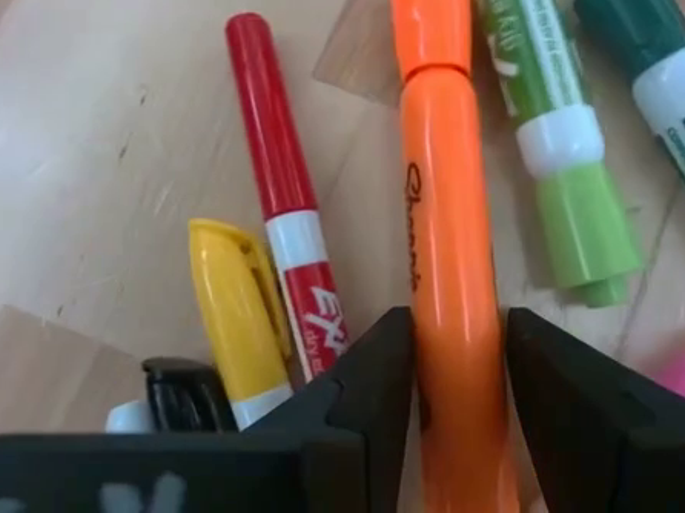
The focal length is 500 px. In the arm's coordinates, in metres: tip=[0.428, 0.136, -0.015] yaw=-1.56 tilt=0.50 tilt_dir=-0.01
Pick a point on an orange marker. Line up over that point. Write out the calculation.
Orange marker: at (436, 223)
Going straight down, the gripper lands at: (458, 324)
Offset right in the picture ≈ -0.006 m
Offset up in the picture ≈ 0.019 m
Picture right, in the arm's axes = (cos(yaw), sin(yaw)) = (cos(-1.56), sin(-1.56)) = (0.011, -1.000)
Picture up, in the arm's axes = (-sin(yaw), cos(yaw)) = (1.000, 0.011)
Move = offset right × picture right + offset up × picture up = -0.006 × (0.011, -1.000) + 0.019 × (1.000, 0.011) = (0.019, 0.006) m
Target = tip + move = (0.428, 0.136) + (0.019, 0.006) = (0.447, 0.142) m
Length of the move = √(0.019² + 0.006²) = 0.01992 m
Lined up already (within 0.02 m)? 0.01992 < 0.02, so yes
